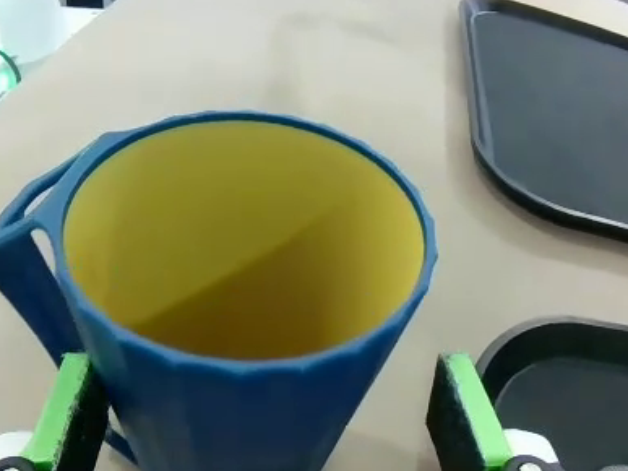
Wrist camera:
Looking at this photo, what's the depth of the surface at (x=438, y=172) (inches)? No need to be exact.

I'd estimate 13 inches.

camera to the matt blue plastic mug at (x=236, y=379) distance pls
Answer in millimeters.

Around 93 millimeters.

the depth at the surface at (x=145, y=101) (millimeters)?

360 millimeters.

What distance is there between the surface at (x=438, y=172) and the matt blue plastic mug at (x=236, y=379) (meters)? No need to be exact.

They're about 0.27 meters apart.

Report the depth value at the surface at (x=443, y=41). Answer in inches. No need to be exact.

That's 19 inches.

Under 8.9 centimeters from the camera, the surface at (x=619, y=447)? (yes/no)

no

